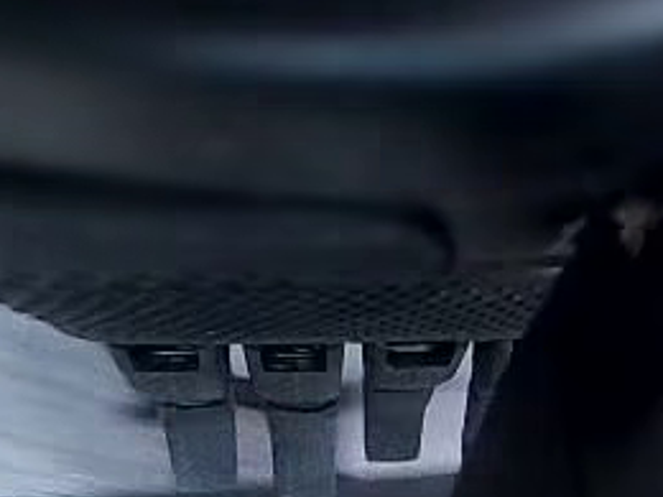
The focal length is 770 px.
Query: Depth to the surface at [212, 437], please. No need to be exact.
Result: ~13cm
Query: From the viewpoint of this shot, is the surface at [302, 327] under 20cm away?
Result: yes
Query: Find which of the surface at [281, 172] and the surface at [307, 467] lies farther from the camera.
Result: the surface at [307, 467]
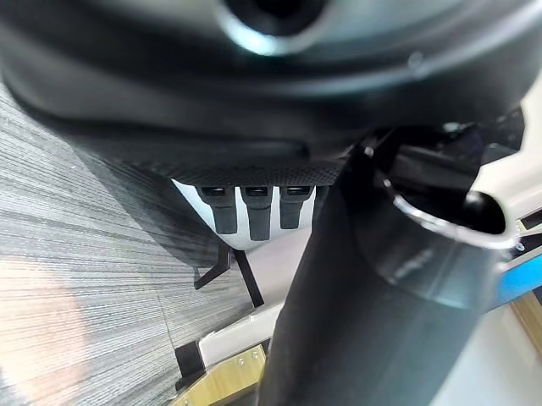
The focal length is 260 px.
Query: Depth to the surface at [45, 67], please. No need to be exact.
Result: ~5cm
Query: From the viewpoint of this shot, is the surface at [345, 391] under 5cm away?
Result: no
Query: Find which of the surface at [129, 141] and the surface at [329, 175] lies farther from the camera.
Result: the surface at [329, 175]
